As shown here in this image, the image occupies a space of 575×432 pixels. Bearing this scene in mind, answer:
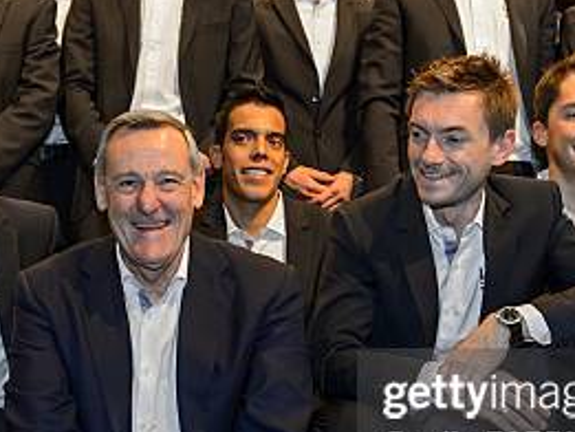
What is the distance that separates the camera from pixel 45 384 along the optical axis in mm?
3219

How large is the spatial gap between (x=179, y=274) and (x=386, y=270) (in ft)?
1.93

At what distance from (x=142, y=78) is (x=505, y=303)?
1549 millimetres

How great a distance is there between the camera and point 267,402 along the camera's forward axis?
3233 millimetres

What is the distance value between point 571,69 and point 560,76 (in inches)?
1.2

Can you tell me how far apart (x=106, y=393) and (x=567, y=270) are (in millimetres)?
1061

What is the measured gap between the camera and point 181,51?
4.94 metres

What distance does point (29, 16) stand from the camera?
488 cm

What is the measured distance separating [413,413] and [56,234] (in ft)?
2.91

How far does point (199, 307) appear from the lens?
3302 millimetres

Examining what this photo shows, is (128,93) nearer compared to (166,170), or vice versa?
(166,170)

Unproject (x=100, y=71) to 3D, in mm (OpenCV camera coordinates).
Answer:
(-496, -382, 4945)

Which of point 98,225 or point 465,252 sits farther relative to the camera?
point 98,225

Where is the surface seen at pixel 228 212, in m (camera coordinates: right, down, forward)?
(-0.15, -0.01, 4.57)

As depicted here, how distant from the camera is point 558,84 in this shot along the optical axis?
429 cm

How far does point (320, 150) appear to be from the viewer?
5.05 m

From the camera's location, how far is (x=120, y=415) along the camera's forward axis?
3243 millimetres

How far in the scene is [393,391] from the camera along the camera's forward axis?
11.9ft

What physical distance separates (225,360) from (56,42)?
6.00ft

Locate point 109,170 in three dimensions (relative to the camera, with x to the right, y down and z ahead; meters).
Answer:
(-0.32, -0.08, 3.33)

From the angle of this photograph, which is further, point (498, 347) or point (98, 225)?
point (98, 225)
